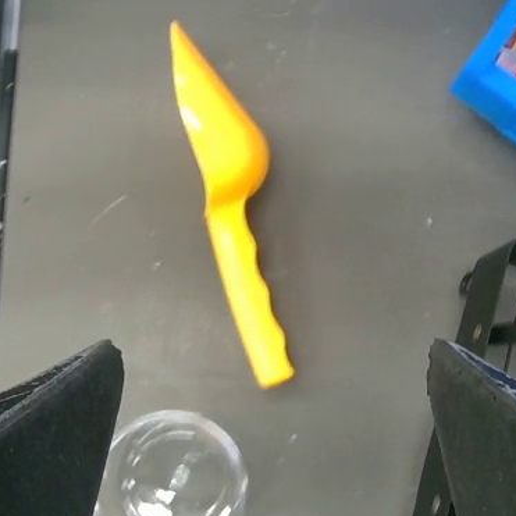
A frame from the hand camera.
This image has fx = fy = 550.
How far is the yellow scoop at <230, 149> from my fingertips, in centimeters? 20.0 centimeters, roughly.
